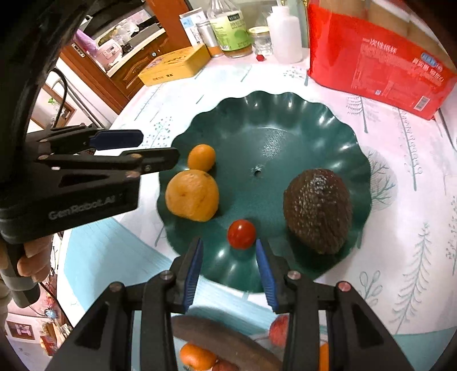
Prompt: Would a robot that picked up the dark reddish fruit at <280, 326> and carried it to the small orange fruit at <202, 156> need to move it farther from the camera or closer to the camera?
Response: farther

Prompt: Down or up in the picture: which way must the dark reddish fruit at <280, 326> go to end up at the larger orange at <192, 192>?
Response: up

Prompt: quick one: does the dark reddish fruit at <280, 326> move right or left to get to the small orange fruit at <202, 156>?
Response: left

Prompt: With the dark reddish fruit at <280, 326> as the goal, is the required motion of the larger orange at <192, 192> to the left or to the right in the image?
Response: right

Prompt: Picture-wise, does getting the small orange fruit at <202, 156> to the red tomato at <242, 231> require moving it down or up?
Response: down

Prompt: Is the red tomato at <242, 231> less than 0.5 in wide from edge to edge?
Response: no

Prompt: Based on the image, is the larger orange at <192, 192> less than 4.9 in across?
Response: yes

